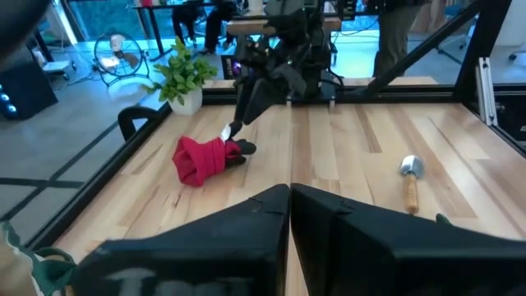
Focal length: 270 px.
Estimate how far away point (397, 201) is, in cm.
39.5
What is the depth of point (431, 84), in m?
0.708
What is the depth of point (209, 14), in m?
3.480
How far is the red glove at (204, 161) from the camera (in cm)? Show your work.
True size: about 12.1 cm
Edge pixels: (173, 161), (243, 162)
Apparent size = sqrt((243 - 173)^2 + (162 - 161)^2) = 70 px
Depth = focal length * true size / apparent size = 270 * 12.1 / 70 = 46.7 cm
